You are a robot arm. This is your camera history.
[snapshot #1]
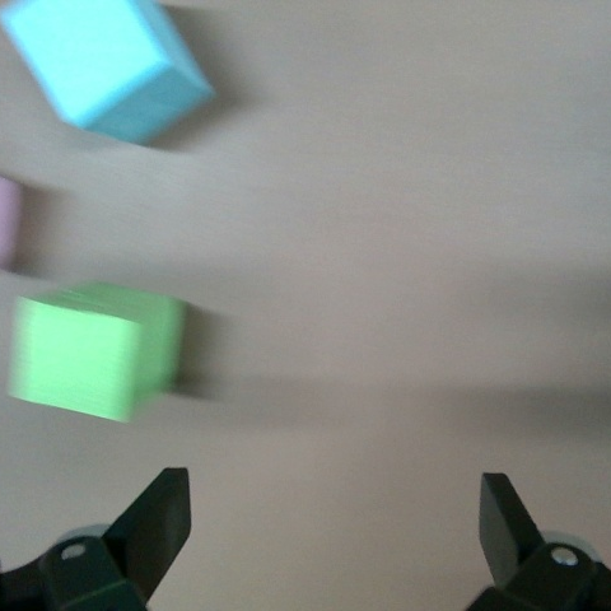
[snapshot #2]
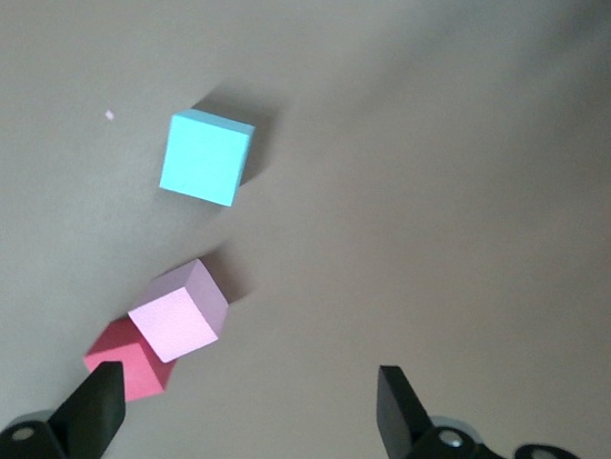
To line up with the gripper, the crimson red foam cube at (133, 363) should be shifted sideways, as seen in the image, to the right.
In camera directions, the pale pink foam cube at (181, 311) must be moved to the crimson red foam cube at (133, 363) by 5.2 cm to the left, 5.5 cm down and 2.7 cm forward.
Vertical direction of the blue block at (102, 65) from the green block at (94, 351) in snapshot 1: up
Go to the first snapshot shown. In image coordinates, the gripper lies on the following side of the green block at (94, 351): right.
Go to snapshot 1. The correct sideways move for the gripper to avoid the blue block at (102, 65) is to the right.
